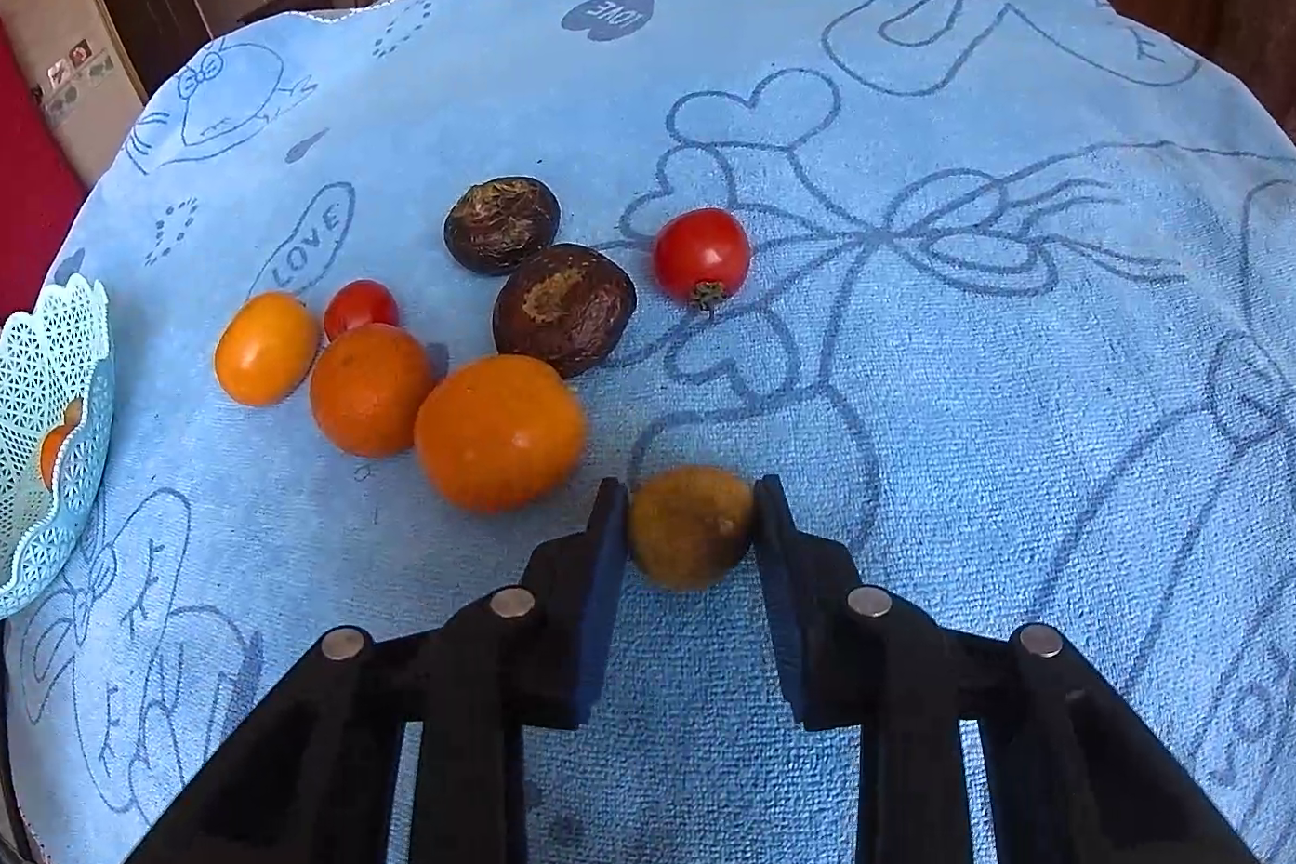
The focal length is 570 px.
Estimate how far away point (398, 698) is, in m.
0.061
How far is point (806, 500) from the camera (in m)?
0.128
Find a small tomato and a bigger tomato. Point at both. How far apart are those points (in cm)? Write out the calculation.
Small tomato: pixel (361, 309), depth ≈ 16.6 cm
Bigger tomato: pixel (700, 256), depth ≈ 15.5 cm
Gap across the image ≈ 11.1 cm
Depth gap = 16.6 - 15.5 = 1.1 cm
Distance = √(gap across the image² + depth gap²) = √(11.1² + 1.1²) = 11.2 cm
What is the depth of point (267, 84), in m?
0.359
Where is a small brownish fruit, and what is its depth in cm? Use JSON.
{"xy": [691, 525], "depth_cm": 10.6}
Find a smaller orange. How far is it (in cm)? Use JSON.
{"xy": [370, 391], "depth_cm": 13.5}
